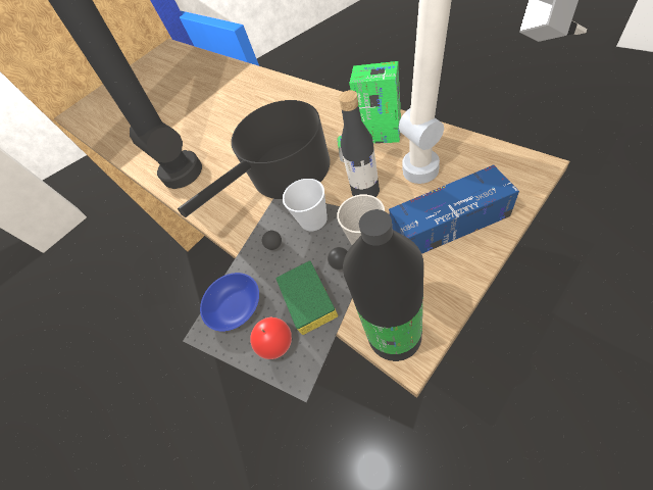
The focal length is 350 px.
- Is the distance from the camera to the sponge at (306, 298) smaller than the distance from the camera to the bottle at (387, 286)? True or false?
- False.
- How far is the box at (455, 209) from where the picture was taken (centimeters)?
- About 59.1 cm.
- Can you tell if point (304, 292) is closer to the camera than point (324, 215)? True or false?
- True.
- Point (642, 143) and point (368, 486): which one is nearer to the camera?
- Point (368, 486).
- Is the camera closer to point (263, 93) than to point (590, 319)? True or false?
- True.
